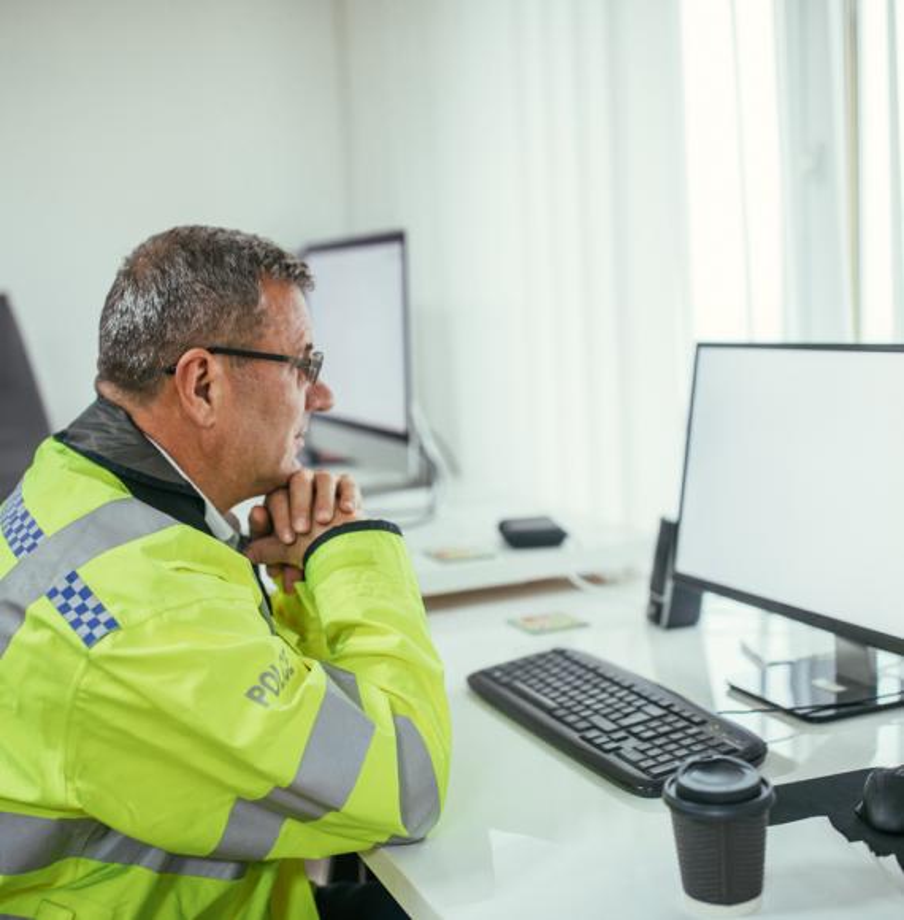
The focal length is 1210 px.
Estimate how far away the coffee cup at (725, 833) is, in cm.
92.6
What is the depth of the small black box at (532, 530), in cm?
208.0
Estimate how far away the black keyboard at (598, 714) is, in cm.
133.1
